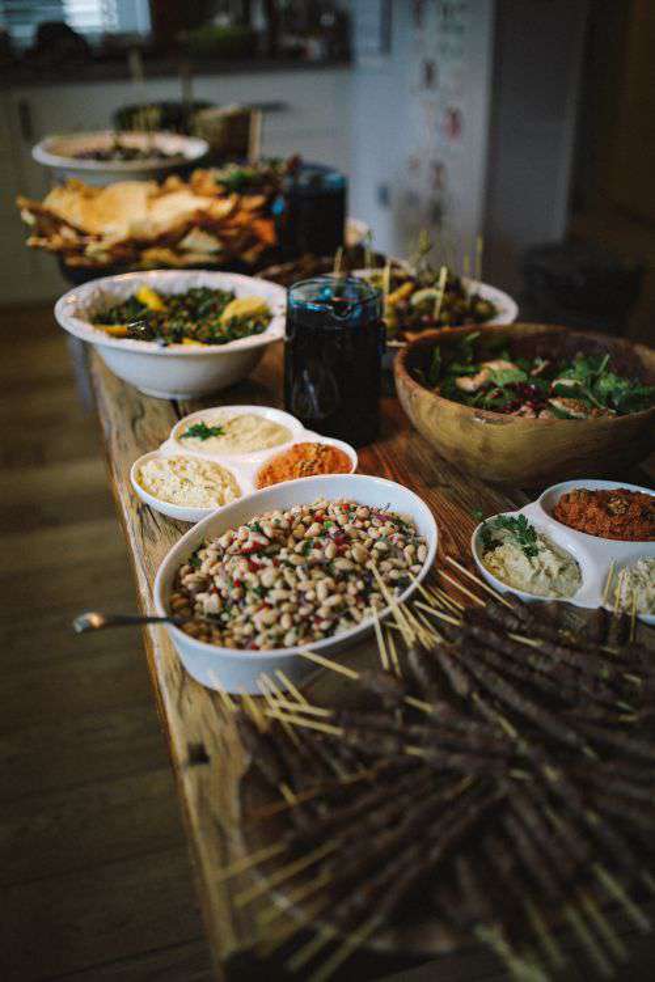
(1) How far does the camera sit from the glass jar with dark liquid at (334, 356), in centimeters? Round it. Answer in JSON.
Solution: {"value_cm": 156}
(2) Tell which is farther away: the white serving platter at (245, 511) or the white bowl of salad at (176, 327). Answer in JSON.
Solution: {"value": "white bowl of salad"}
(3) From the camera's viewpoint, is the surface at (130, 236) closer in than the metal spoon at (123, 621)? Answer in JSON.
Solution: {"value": false}
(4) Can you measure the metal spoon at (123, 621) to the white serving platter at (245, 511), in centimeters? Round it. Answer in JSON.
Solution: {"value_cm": 25}
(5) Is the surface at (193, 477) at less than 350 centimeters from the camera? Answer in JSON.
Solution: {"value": true}
